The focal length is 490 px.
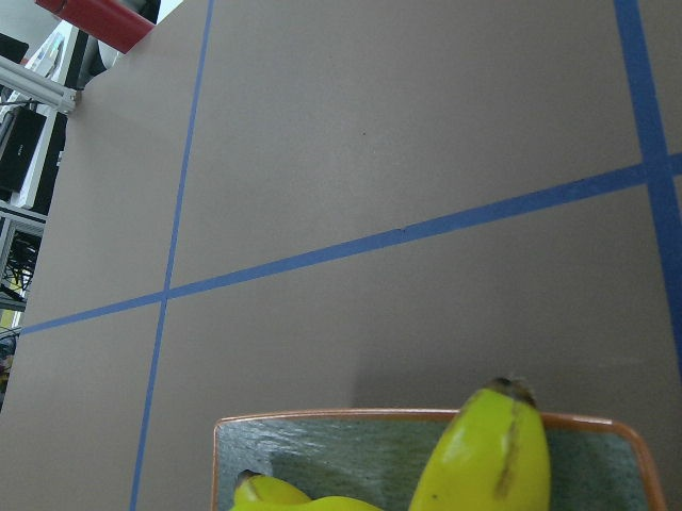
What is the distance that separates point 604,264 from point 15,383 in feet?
2.402

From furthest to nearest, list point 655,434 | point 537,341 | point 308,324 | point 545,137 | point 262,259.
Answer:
1. point 262,259
2. point 308,324
3. point 545,137
4. point 537,341
5. point 655,434

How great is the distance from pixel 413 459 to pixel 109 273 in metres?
0.471

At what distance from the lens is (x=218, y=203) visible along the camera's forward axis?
0.448 meters

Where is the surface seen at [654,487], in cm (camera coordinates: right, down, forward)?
(8.9, 6.5, 13.9)

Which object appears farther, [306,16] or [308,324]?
[306,16]

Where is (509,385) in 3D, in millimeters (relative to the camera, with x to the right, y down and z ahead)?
(54, 41, 158)

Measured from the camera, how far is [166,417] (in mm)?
414

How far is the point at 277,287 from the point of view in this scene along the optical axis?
36.4cm

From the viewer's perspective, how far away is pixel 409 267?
29.0 centimetres

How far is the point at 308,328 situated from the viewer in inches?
13.06

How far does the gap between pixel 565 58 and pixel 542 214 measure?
0.086 metres

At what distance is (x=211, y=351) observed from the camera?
1.304ft

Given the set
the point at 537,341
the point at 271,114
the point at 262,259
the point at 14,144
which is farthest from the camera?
the point at 14,144

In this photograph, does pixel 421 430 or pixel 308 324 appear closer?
pixel 421 430

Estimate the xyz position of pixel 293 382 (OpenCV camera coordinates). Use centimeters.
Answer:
(-3.1, 8.3, 32.8)

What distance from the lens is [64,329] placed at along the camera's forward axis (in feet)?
1.989

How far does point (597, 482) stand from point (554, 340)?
84 mm

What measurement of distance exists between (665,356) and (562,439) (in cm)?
7.2

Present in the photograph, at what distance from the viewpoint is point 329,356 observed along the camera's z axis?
313 millimetres

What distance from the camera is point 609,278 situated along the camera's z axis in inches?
8.55

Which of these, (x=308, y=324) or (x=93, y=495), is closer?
(x=308, y=324)
